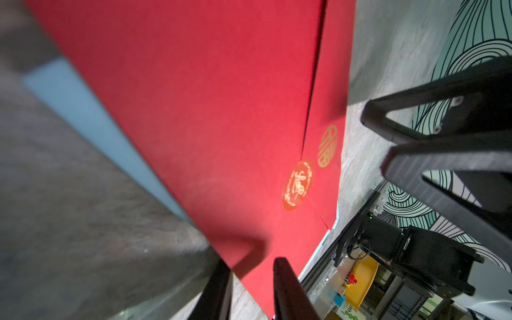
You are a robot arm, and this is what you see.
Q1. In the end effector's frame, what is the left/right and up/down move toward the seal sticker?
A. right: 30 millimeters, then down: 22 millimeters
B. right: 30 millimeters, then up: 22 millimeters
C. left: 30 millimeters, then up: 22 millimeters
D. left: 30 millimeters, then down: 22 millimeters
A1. B. right: 30 millimeters, then up: 22 millimeters

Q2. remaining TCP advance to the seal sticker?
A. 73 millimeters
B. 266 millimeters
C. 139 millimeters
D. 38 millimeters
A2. D. 38 millimeters

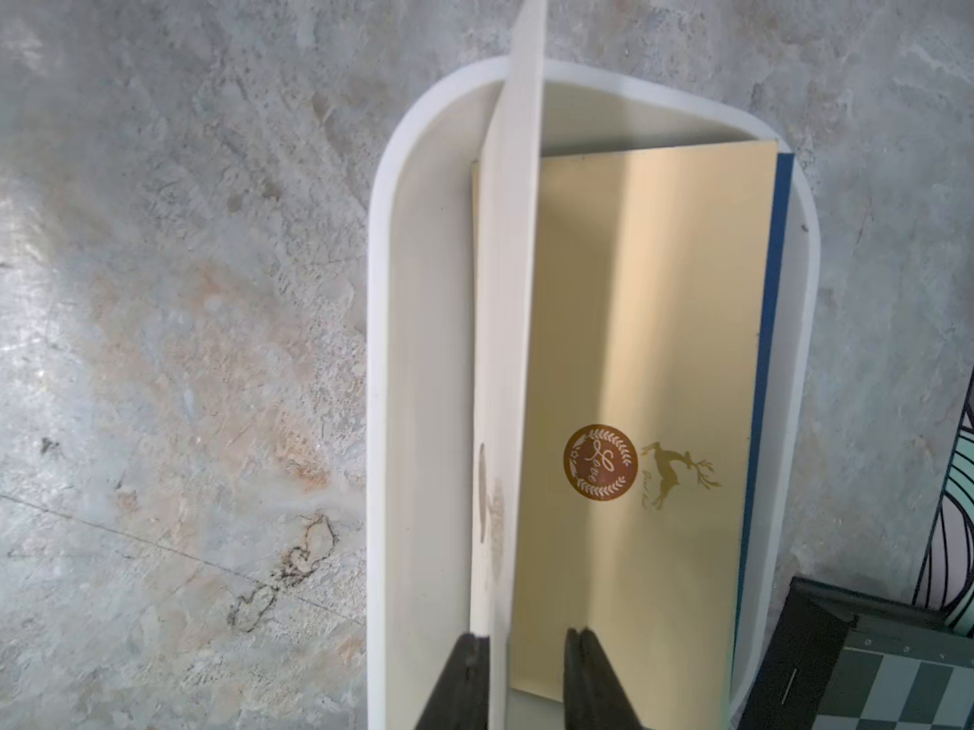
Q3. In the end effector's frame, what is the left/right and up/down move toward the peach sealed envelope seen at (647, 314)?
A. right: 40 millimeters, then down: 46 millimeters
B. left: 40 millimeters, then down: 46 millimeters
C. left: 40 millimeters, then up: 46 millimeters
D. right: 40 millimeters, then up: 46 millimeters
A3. D. right: 40 millimeters, then up: 46 millimeters

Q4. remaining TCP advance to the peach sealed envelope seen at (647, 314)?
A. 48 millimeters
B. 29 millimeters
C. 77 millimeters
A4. C. 77 millimeters

